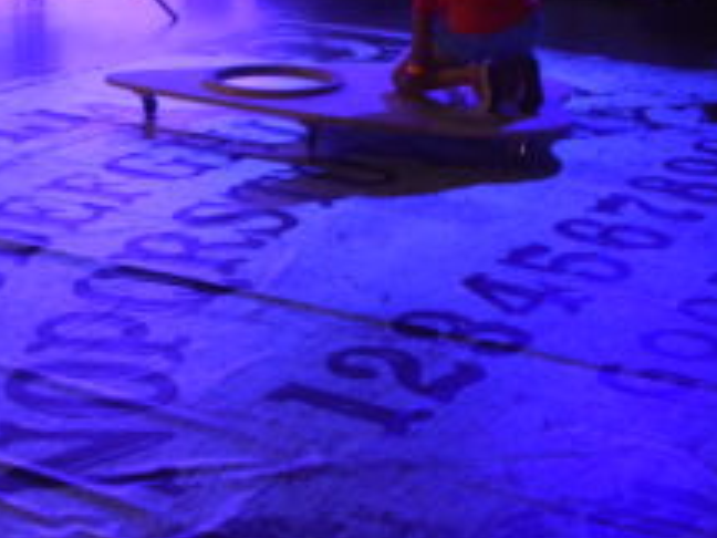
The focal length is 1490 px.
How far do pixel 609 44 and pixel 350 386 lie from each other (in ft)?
15.2

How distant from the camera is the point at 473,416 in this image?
3.26 meters

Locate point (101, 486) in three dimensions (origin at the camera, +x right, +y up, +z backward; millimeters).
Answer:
(-496, -422, -2852)

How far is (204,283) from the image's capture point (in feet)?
13.0

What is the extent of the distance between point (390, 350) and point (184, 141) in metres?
2.17

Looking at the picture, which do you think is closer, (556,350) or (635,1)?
(556,350)

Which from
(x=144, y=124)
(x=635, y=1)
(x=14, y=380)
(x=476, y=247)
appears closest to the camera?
(x=14, y=380)

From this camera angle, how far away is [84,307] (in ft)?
12.4

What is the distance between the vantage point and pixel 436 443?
3127 millimetres

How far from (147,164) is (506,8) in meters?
1.33

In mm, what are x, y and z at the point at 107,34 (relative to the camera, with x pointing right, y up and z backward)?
(-1282, 1204, -7619)

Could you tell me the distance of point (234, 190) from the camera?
16.1 feet

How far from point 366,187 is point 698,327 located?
1453 millimetres

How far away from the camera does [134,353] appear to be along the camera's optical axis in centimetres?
350

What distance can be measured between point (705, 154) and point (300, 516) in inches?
126

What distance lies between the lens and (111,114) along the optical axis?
19.4 ft

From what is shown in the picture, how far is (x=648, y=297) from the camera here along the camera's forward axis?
13.3 feet

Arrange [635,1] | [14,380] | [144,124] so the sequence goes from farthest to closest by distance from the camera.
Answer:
[635,1], [144,124], [14,380]

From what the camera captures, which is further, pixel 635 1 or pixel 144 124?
pixel 635 1

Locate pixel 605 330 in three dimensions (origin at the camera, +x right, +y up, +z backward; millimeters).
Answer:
(594, -153, -3808)

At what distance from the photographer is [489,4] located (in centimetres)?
526

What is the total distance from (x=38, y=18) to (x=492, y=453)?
563 centimetres
